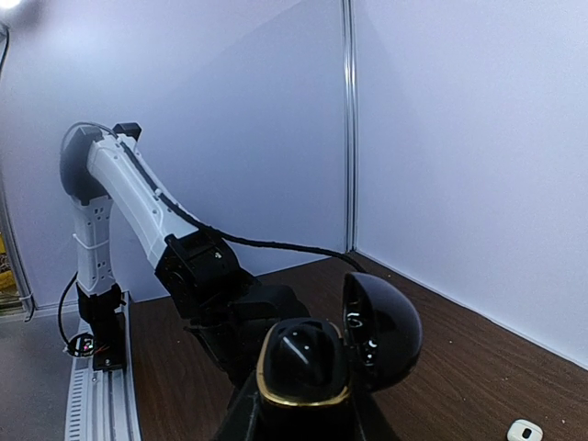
Is it the case that the surface at (448, 33) is closer to the camera than the surface at (230, 191)? (Y/N)
=> Y
Does the surface at (525, 243) lie farther from the camera than the surface at (131, 400)? (Y/N)
=> Y
Distance of the surface at (54, 329) from the lens? [centimetres]
=> 54.4 centimeters
What's the spatial distance between the surface at (304, 178) and the surface at (230, 191)? [centimetres]
=> 23.1 centimeters
